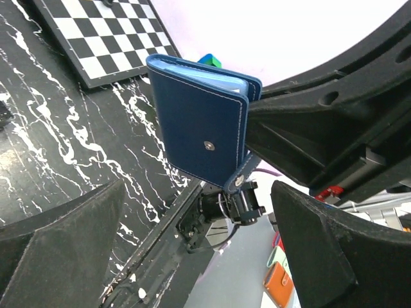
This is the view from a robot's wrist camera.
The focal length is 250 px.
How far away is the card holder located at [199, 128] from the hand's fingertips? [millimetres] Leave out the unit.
40
